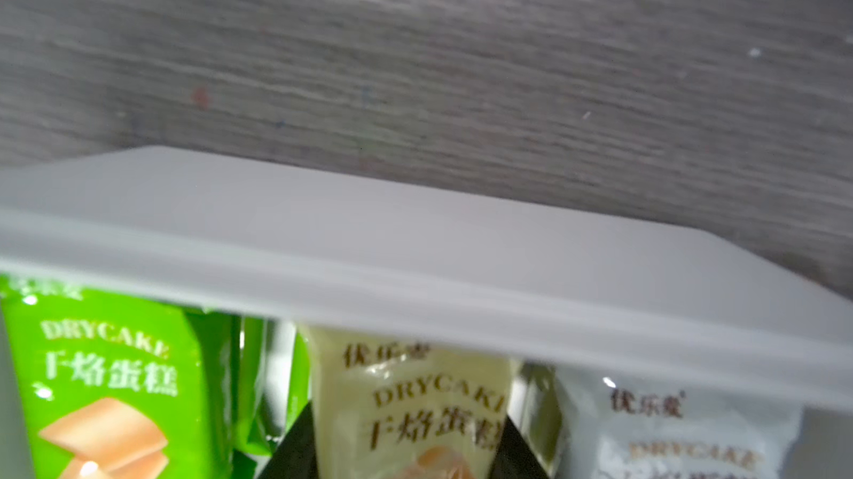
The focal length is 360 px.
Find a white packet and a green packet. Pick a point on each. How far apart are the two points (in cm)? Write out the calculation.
White packet: at (686, 460), depth ≈ 7.4 cm
Green packet: at (108, 405), depth ≈ 7.8 cm
Gap in the image plane ≈ 12.3 cm
Depth gap = 7.8 - 7.4 = 0.4 cm
Total distance = √(gap in the image plane² + depth gap²) = √(12.3² + 0.4²) = 12.3 cm
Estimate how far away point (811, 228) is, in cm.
9.4
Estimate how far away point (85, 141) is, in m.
0.100
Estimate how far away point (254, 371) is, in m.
0.091
